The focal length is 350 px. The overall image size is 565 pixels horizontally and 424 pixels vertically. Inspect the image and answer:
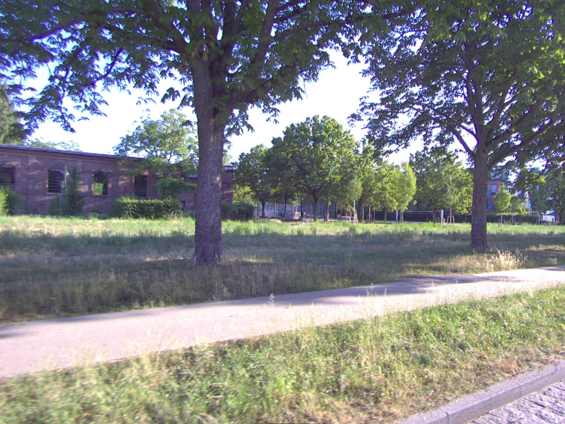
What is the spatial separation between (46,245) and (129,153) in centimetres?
3485

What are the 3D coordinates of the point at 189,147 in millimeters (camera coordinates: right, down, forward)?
(-11454, -7650, 43220)

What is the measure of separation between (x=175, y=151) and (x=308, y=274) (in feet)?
119

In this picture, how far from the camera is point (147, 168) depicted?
140 feet

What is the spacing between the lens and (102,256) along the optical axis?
25.5 feet

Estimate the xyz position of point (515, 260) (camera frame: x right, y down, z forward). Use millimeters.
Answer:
(7043, 1419, 10317)

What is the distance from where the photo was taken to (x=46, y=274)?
19.0 ft

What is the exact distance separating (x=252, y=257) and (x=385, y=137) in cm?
900

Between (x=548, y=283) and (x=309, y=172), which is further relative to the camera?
(x=309, y=172)

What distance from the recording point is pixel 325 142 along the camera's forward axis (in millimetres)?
37099

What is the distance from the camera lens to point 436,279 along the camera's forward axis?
7505 millimetres

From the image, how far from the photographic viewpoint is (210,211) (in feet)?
24.7

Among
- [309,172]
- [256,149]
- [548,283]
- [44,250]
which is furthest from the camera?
[256,149]

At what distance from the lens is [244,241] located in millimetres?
12754

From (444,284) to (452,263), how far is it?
2.59 metres

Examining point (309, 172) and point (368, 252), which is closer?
point (368, 252)

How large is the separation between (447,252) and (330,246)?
358 cm

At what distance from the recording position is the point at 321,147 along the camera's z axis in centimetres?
3623

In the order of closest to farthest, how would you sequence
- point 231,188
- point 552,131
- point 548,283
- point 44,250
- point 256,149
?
point 548,283, point 44,250, point 552,131, point 256,149, point 231,188

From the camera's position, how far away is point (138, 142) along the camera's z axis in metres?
39.4

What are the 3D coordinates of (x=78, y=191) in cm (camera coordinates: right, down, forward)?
(-2256, -215, 3913)

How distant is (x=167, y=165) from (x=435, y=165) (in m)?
36.4

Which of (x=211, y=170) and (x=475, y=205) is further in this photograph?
(x=475, y=205)
